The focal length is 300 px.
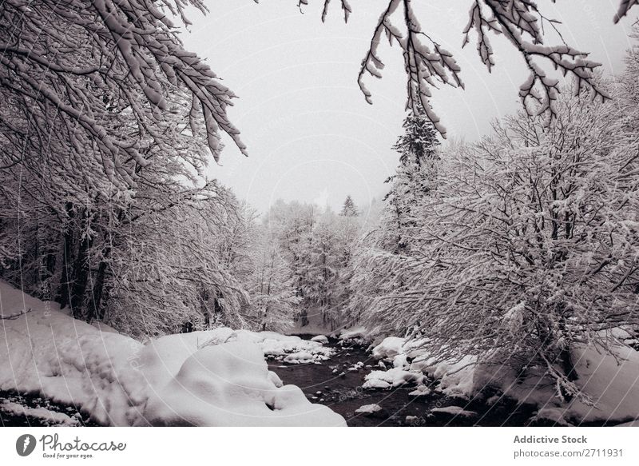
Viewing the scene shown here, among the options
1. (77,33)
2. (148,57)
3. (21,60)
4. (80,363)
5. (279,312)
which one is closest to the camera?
(148,57)

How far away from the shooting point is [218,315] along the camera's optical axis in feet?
36.1

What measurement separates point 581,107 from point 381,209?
37.2ft

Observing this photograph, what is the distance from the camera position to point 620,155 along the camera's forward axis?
4.83m

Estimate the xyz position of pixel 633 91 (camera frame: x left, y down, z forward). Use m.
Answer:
(-9.07, -4.09, 8.77)

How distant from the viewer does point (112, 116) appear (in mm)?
5535

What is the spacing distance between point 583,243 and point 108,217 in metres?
8.96

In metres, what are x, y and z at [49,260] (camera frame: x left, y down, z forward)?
(7.08, 0.71, 7.93)

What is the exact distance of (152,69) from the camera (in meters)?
1.77

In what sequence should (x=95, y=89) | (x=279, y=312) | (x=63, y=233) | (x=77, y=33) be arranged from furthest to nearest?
(x=279, y=312) → (x=63, y=233) → (x=95, y=89) → (x=77, y=33)

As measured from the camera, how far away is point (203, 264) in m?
6.89

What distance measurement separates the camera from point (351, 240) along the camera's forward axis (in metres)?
22.0

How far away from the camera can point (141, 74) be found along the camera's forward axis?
4.92 feet

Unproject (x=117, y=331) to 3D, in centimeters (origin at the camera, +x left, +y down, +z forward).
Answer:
(426, 207, 640)

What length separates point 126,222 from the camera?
6.85m

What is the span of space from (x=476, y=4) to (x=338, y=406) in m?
8.48

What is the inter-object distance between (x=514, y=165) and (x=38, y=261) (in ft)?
34.0

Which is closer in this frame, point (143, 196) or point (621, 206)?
point (621, 206)

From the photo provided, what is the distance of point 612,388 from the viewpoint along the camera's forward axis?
15.6ft

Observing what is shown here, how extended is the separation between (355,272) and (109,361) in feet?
35.5

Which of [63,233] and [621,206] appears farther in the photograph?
[63,233]

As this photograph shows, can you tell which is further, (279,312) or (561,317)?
(279,312)

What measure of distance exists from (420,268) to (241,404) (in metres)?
3.63
